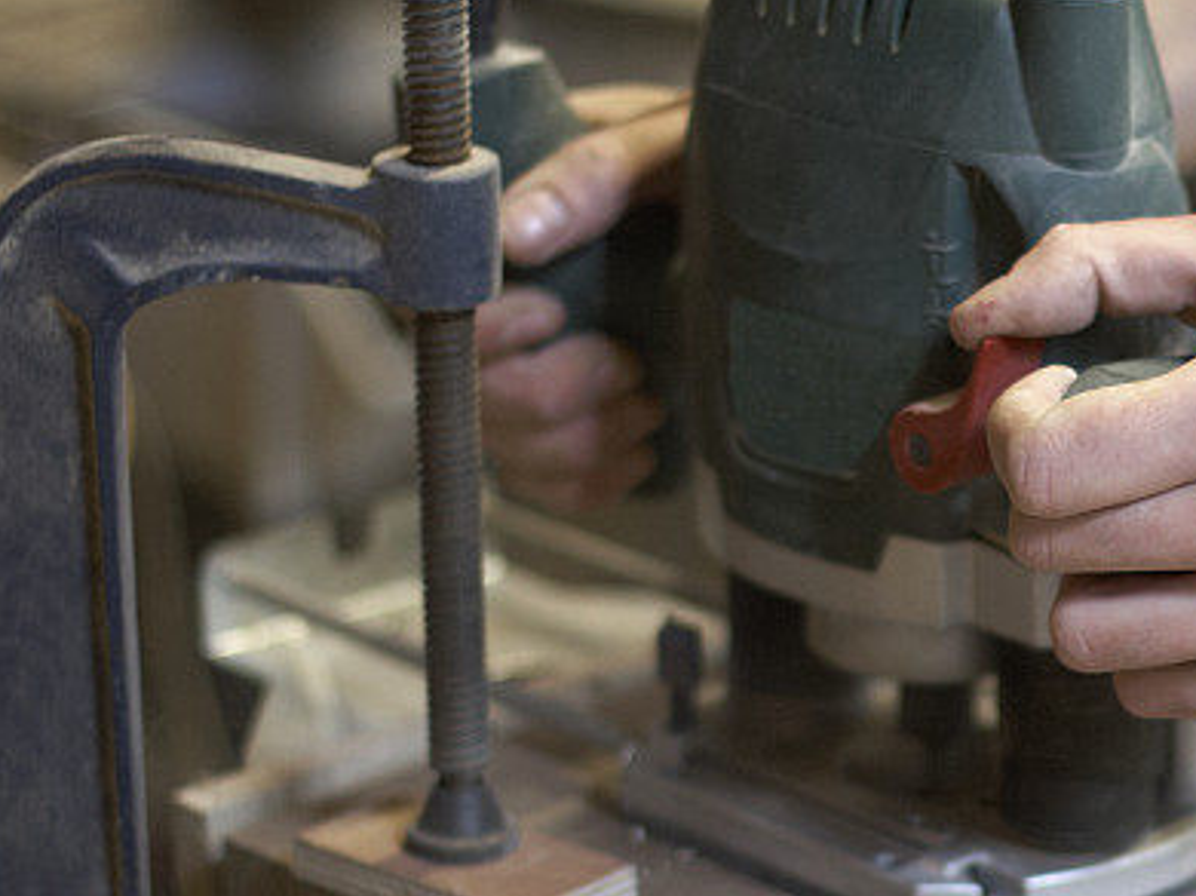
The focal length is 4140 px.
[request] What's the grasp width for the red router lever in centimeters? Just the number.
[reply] 2.2
